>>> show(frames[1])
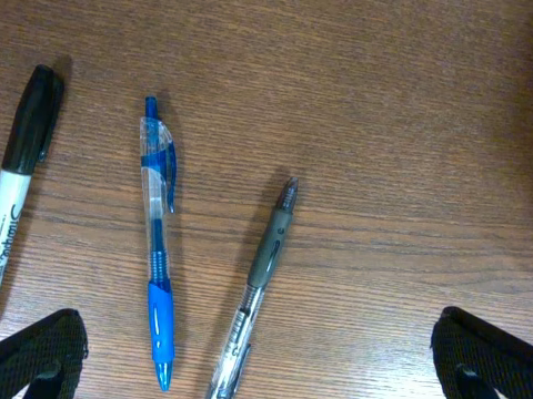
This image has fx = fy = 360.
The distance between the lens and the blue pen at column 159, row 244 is 173 mm.
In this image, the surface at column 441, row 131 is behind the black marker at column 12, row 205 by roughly 26 mm.
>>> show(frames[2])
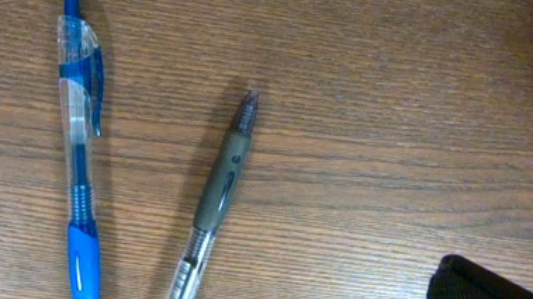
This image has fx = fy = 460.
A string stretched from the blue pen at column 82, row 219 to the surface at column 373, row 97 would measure 126 mm.
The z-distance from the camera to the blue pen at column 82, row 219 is 168 mm.
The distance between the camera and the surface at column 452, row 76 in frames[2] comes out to 198 mm.
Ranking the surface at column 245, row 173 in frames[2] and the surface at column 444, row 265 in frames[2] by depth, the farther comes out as the surface at column 245, row 173 in frames[2].
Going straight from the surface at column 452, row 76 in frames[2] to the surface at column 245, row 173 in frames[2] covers 96 mm.
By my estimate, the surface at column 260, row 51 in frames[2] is 182 mm from the camera.
